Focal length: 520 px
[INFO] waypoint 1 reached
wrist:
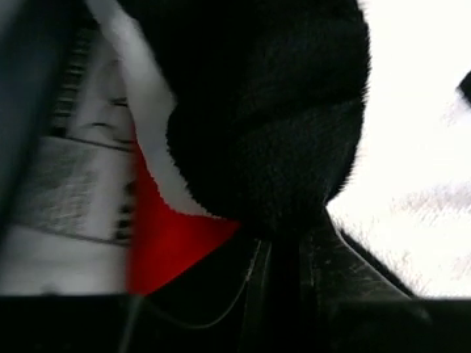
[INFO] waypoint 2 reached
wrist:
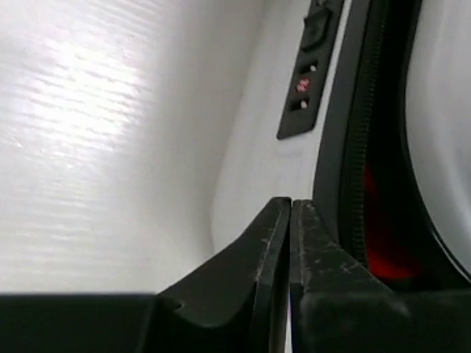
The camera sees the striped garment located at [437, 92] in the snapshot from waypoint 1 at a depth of 6.5 inches.
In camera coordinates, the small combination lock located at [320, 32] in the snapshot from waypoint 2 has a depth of 9.3 inches.
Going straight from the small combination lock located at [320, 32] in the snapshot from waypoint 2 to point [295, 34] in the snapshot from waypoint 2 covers 1.0 inches.
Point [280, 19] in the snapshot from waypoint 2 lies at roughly 10.9 inches from the camera.
